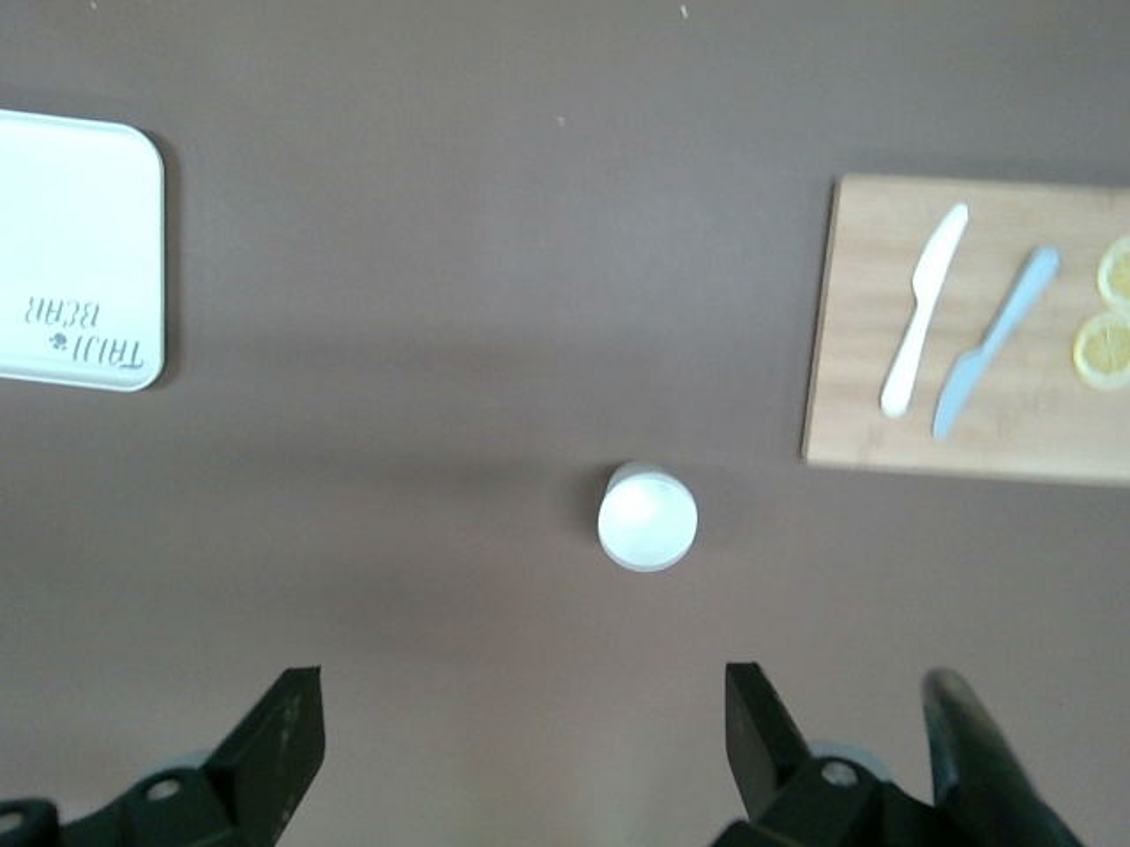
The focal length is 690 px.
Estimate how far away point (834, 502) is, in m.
0.614
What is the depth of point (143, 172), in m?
0.561
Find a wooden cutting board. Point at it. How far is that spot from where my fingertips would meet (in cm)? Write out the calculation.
Where the fingertips would meet: at (523, 674), depth ~ 16.4 cm
Wooden cutting board: at (1033, 422), depth ~ 58.3 cm
Ahead = object depth - fingertip depth = 58.3 - 16.4 = 41.9 cm
Right of the fingertips ~ 41.1 cm
Down from the fingertips ~ -6.3 cm
Distance = sqrt(ahead**2 + right**2 + down**2) = sqrt(41.9**2 + 41.1**2 + (-6.3)**2) = 59.0 cm
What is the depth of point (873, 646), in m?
0.641
